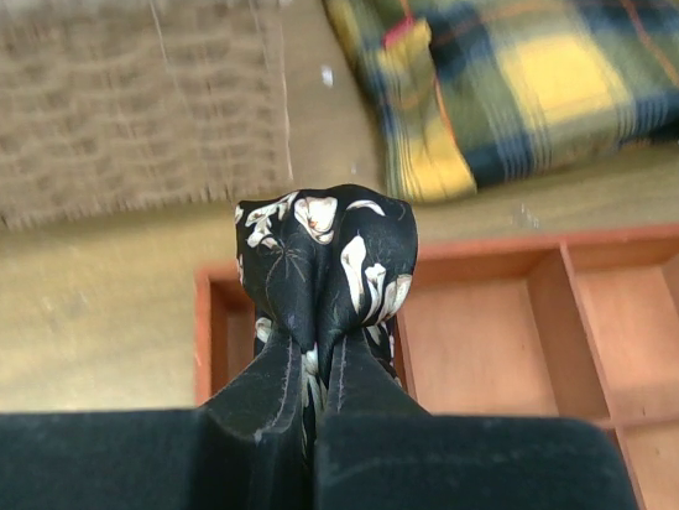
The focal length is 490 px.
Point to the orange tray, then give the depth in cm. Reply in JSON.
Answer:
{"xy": [471, 358], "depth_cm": 25.2}

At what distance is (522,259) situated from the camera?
24.3cm

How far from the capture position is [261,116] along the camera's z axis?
0.757 feet

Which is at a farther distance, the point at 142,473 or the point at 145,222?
the point at 145,222

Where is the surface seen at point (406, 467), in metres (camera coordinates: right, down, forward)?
(0.004, 0.014, 0.031)

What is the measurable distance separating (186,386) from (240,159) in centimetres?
12.1

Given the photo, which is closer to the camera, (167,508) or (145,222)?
(167,508)

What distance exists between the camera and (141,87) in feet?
0.656

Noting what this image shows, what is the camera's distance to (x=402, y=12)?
30.5cm

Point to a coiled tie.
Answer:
(327, 256)

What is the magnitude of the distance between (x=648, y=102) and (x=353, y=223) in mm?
224

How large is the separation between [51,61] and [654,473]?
1.056 feet

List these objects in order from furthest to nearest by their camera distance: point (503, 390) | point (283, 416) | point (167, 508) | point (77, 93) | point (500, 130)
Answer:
point (500, 130) > point (503, 390) > point (77, 93) > point (283, 416) > point (167, 508)

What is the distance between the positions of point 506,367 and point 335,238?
0.536ft

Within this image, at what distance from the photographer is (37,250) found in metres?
0.272

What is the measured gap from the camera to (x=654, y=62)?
0.276 metres

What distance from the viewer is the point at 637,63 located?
272mm

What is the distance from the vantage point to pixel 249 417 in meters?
0.074

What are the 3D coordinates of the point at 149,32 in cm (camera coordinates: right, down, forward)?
(-6.9, -8.0, 17.6)
